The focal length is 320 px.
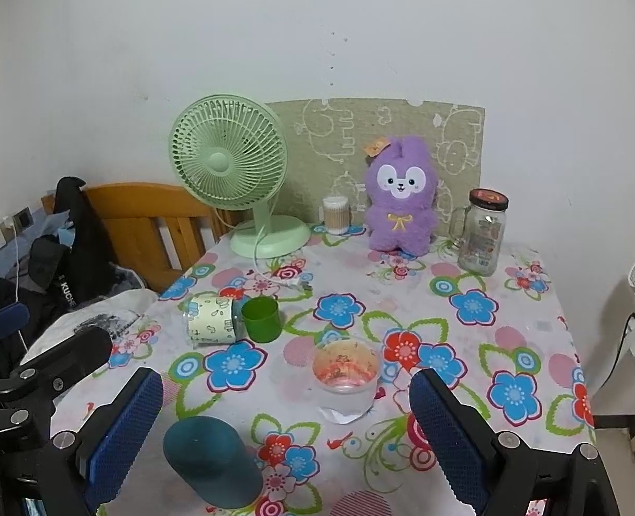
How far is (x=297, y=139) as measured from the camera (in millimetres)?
662

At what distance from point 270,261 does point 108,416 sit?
554 millimetres

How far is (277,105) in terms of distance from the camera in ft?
2.071

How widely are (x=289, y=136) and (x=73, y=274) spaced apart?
0.775 meters

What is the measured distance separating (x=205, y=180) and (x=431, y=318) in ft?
1.403

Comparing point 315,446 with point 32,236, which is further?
point 32,236

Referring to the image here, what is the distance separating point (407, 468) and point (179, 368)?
0.314m

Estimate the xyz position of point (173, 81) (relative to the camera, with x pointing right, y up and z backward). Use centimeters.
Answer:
(-33.7, 44.3, -64.8)

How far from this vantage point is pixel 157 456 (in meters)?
0.276

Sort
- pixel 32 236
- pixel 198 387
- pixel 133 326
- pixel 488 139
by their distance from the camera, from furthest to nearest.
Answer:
1. pixel 32 236
2. pixel 488 139
3. pixel 133 326
4. pixel 198 387

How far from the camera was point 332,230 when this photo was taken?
696mm

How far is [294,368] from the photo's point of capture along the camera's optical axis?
15.33 inches

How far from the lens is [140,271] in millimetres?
996

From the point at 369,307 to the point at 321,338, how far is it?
9.5 cm

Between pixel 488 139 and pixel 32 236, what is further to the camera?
pixel 32 236

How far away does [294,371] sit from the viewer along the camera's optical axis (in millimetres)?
385

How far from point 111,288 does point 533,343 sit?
1.160m

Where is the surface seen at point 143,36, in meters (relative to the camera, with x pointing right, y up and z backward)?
(-0.419, 0.582, -0.589)

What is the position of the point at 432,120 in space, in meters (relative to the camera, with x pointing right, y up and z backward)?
(0.226, 0.268, -0.561)

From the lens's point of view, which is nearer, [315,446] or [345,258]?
[315,446]

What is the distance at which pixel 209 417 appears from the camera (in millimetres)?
219

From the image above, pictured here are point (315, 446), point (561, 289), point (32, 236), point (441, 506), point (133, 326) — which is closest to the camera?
point (441, 506)

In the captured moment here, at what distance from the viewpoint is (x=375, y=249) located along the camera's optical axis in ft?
2.060
